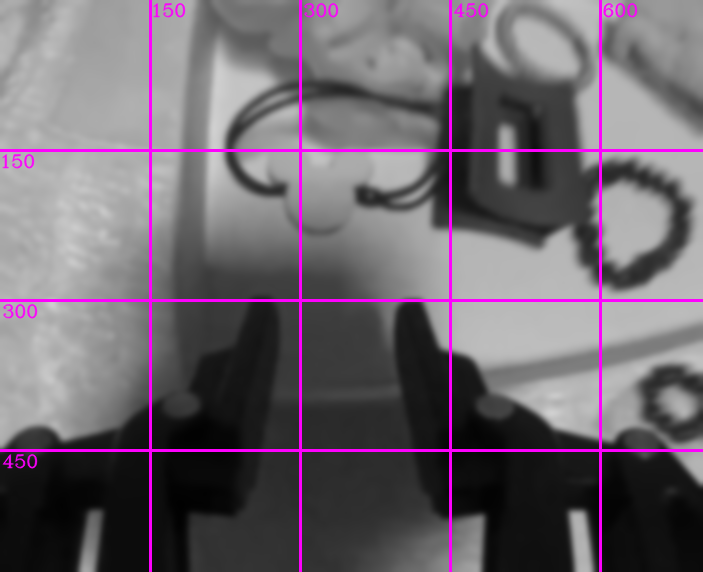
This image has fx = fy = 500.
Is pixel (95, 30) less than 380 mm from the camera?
yes
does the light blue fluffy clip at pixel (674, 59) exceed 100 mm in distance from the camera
yes
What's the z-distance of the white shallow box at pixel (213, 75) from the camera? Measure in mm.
172
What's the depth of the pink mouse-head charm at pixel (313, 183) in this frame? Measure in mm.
162
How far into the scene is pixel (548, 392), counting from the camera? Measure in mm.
164
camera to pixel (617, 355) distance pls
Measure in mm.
171
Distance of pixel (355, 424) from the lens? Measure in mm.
150
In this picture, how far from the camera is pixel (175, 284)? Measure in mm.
150
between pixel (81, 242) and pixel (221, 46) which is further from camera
pixel (221, 46)
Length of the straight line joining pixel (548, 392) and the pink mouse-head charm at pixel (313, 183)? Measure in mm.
111
